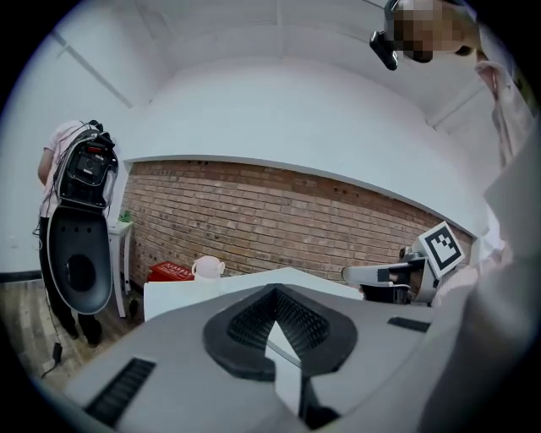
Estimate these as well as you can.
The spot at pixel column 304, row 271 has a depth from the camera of 854 mm.
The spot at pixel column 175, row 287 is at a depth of 314 mm.
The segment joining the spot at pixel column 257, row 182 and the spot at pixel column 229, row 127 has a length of 505 mm.
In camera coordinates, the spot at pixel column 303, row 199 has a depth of 913 mm.
